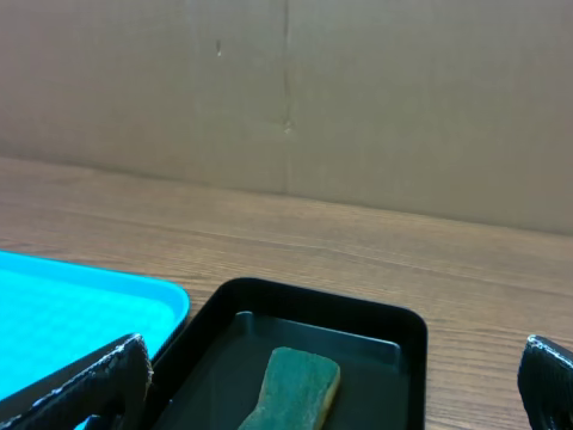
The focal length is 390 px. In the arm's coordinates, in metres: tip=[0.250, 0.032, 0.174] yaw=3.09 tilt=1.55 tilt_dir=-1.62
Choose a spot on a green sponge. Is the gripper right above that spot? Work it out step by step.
Green sponge: pixel (302, 376)
Spot straight below the gripper: below the picture
Gap right in the picture ≈ -0.011 m
Gap up in the picture ≈ 0.130 m
Picture right, in the arm's axes = (cos(yaw), sin(yaw)) = (cos(3.09), sin(3.09)) = (-0.999, 0.052)
Picture up, in the arm's axes = (-sin(yaw), cos(yaw)) = (-0.052, -0.999)
Move = gap right × picture right + gap up × picture up = -0.011 × (-0.999, 0.052) + 0.130 × (-0.052, -0.999) = (0.004, -0.130) m
Target = tip + move = (0.250, 0.032) + (0.004, -0.130) = (0.254, -0.098) m
Distance to move = √(0.004² + (-0.130)²) = 0.130 m
Lined up (within 0.02 m)? 0.130 ≥ 0.02, so no
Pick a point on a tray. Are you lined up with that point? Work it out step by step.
Tray: pixel (262, 315)
Spot straight below the gripper: below the picture
Gap right in the picture ≈ -0.057 m
Gap up in the picture ≈ 0.222 m
Picture right, in the arm's axes = (cos(yaw), sin(yaw)) = (cos(3.09), sin(3.09)) = (-0.999, 0.052)
Picture up, in the arm's axes = (-sin(yaw), cos(yaw)) = (-0.052, -0.999)
Move = gap right × picture right + gap up × picture up = -0.057 × (-0.999, 0.052) + 0.222 × (-0.052, -0.999) = (0.045, -0.225) m
Target = tip + move = (0.250, 0.032) + (0.045, -0.225) = (0.295, -0.193) m
Distance to move = √(0.045² + (-0.225)²) = 0.229 m
Lined up (within 0.02 m)? 0.229 ≥ 0.02, so no
